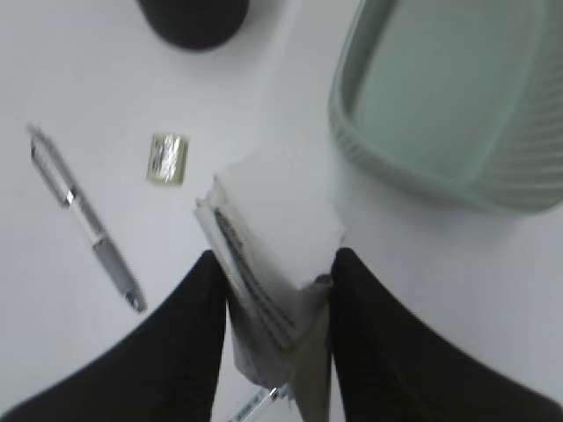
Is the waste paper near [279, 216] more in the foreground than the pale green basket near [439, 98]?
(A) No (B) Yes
B
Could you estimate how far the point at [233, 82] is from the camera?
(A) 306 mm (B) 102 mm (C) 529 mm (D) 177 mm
A
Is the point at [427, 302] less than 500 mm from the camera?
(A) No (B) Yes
B
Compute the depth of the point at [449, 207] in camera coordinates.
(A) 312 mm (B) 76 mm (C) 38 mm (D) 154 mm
A
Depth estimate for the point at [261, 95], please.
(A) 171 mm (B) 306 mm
B
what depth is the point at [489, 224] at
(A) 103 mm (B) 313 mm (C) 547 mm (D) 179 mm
B
